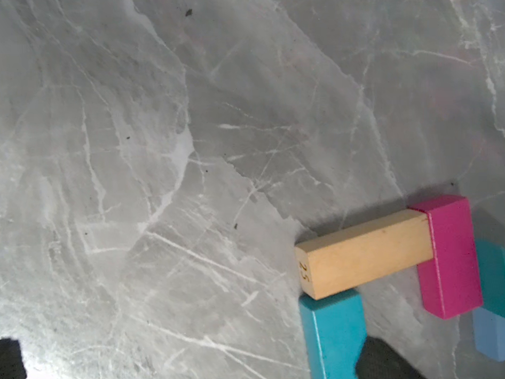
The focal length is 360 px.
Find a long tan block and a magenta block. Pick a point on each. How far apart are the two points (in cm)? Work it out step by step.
Long tan block: at (371, 250), depth ≈ 19.1 cm
Magenta block: at (450, 275), depth ≈ 20.2 cm
Offset across the image ≈ 5.2 cm
Depth offset = 20.2 - 19.1 = 1.1 cm
Straight-line distance = √(offset across the image² + depth offset²) = √(5.2² + 1.1²) = 5.3 cm
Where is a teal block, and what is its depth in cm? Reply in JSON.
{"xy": [332, 317], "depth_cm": 18.7}
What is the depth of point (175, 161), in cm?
18.0
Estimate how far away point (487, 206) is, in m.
0.225
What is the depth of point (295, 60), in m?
0.193
